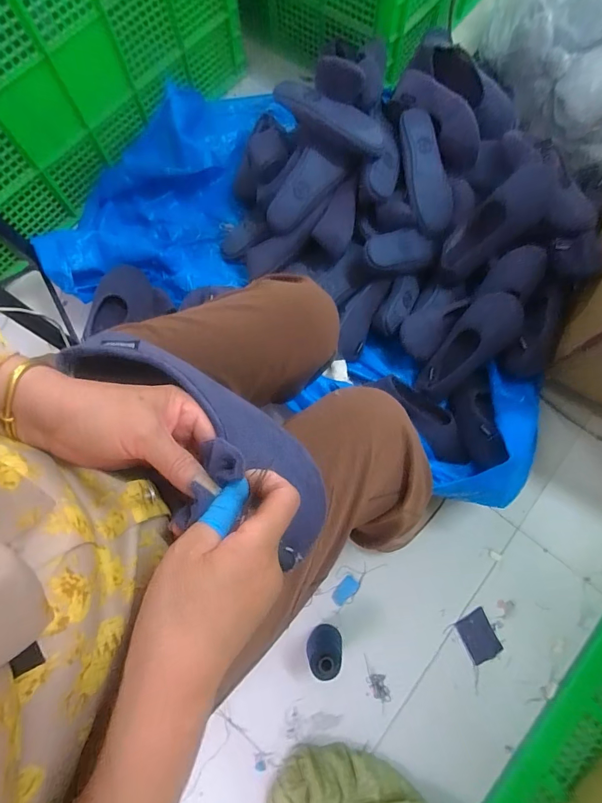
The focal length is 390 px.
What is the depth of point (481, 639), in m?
0.716
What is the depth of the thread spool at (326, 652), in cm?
67.0
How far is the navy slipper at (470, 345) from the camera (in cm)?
78.0
